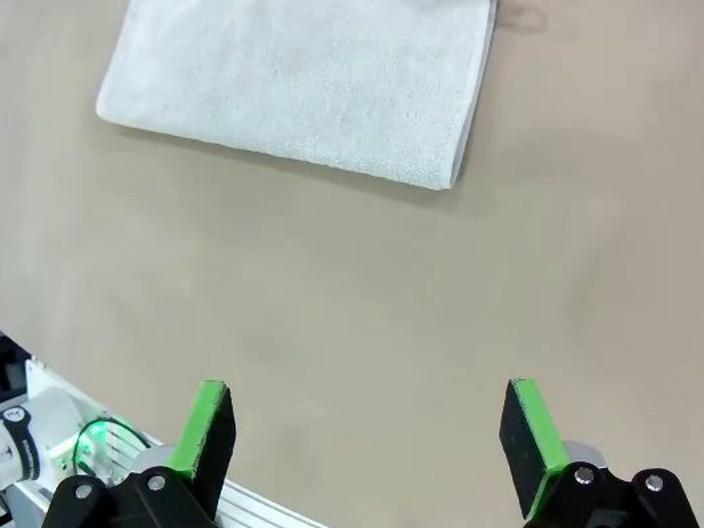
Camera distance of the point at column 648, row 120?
28.3 centimetres from the camera.

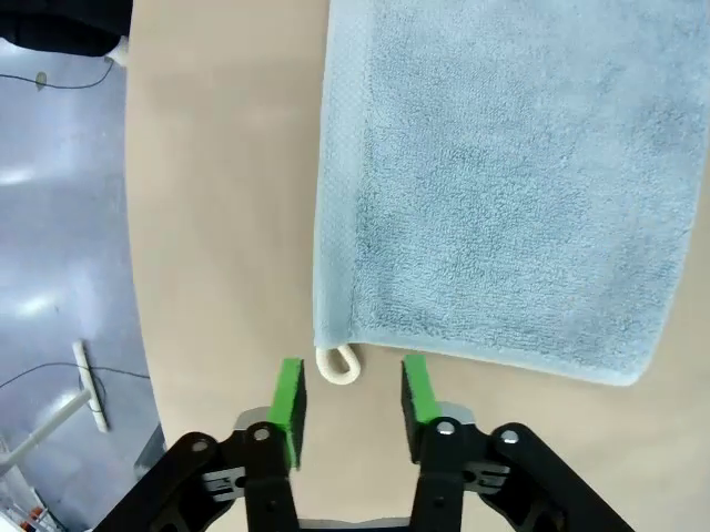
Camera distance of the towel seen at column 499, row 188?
15.8 centimetres from the camera.

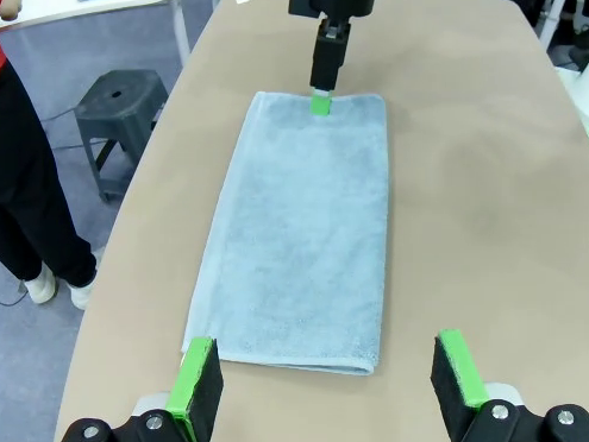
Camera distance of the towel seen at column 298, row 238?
42.6 centimetres from the camera.

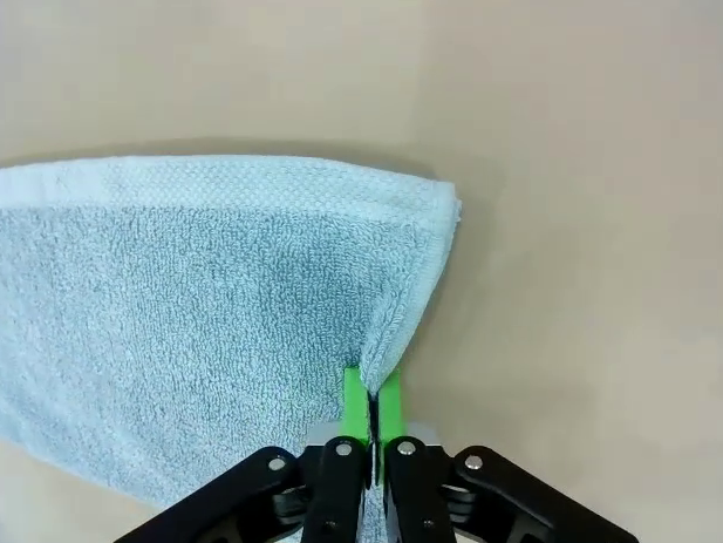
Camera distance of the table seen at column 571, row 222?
13.2 centimetres from the camera.

